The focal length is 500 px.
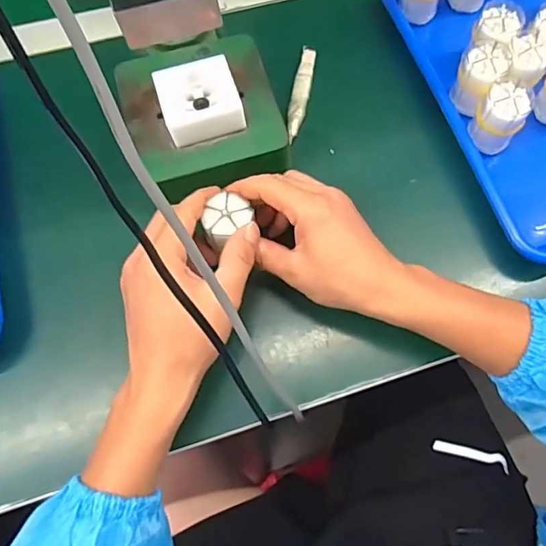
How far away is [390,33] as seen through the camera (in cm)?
47.2

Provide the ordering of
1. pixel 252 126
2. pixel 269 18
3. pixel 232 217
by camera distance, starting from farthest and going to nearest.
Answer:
pixel 269 18 > pixel 252 126 > pixel 232 217

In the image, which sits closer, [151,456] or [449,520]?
[151,456]

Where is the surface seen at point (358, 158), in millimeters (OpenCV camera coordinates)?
(79, -106, 447)

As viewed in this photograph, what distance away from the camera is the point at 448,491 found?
1.767 feet

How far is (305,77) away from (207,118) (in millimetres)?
126

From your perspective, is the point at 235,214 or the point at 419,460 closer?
the point at 235,214

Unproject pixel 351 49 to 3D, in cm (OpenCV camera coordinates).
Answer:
(8.0, -22.4, 47.8)

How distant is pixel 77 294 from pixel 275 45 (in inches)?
12.02

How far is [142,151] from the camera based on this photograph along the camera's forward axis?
41.2cm

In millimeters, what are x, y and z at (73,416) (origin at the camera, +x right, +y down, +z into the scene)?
(-144, 104, 398)

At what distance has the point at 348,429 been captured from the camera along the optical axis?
1.958ft

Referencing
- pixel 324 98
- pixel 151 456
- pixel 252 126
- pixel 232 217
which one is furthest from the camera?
pixel 324 98

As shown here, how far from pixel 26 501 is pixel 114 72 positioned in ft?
1.12

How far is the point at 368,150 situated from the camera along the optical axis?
44.7 centimetres

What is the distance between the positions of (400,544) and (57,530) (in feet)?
1.01

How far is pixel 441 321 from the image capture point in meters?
0.34

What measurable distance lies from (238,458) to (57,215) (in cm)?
32.0

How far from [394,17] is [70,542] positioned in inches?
19.17

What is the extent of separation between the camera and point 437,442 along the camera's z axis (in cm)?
49.5

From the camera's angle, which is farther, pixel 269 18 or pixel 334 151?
pixel 269 18

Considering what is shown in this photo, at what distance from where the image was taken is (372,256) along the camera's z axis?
1.157 feet

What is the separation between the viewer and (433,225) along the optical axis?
43.9cm
